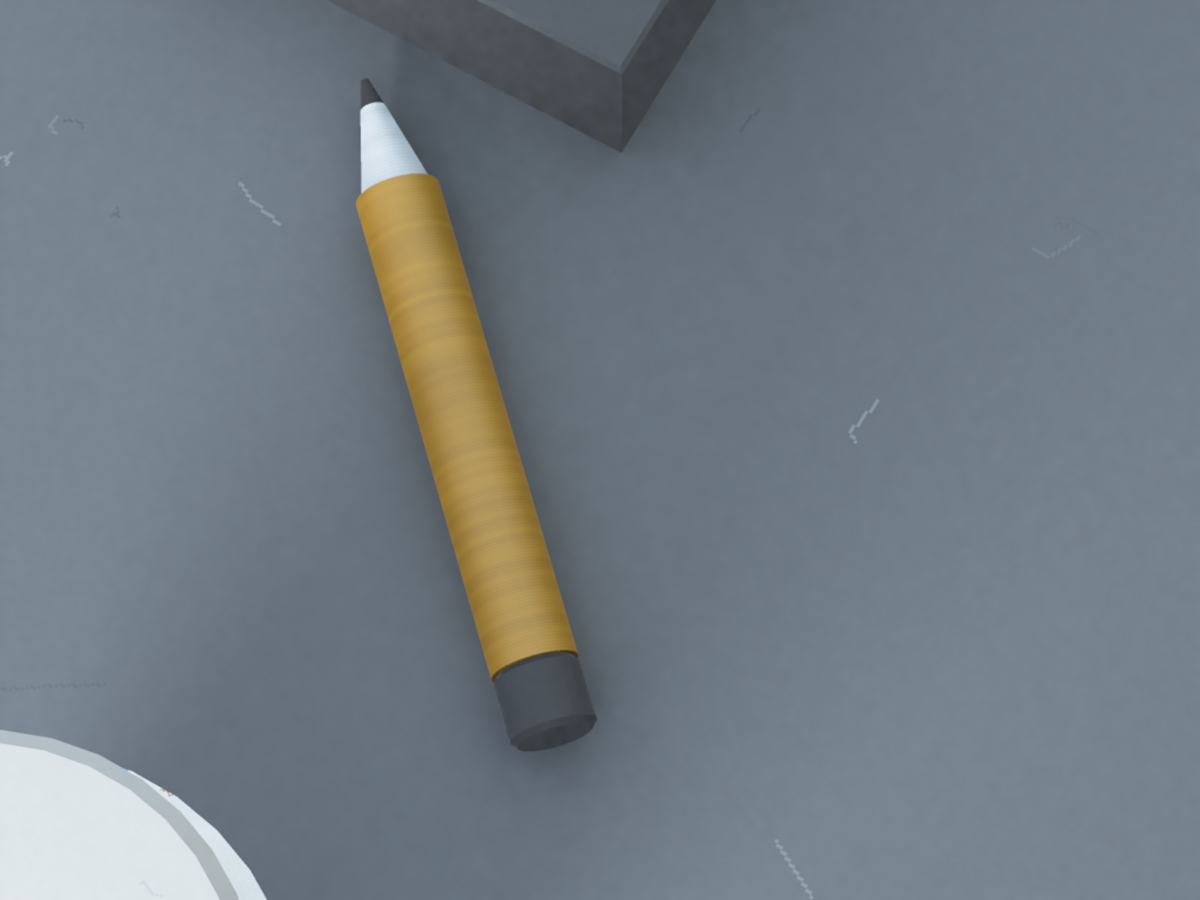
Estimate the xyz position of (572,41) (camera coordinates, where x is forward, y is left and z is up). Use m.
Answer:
(0.544, 0.004, 0.065)

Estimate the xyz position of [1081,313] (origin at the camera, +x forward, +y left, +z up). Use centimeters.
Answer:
(56.2, -7.9, 2.2)

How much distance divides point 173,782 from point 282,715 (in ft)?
0.066

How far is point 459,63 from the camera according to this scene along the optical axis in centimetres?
57.4

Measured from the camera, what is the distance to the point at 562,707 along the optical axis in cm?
52.6

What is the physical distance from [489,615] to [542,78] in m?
0.092

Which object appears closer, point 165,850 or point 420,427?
point 165,850

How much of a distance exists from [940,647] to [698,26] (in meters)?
0.115

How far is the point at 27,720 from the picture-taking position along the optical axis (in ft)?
1.770

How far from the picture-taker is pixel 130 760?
21.15 inches

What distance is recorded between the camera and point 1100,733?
538 mm

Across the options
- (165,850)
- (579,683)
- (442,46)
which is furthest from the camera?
(442,46)

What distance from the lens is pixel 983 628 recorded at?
1.785ft

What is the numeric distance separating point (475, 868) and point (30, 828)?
0.516 ft

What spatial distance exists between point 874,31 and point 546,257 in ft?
0.227

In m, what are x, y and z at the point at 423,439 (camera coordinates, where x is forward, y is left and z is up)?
(0.547, 0.028, 0.002)

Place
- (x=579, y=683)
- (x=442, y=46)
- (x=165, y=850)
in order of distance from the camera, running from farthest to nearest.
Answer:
(x=442, y=46) > (x=579, y=683) > (x=165, y=850)

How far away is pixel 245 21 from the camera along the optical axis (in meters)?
0.580

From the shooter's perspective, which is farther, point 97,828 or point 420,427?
point 420,427

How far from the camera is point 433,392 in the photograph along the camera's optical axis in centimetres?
54.4

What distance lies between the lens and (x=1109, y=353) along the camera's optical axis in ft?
1.837

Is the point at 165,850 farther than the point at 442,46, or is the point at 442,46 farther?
the point at 442,46

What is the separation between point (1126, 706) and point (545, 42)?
140 millimetres
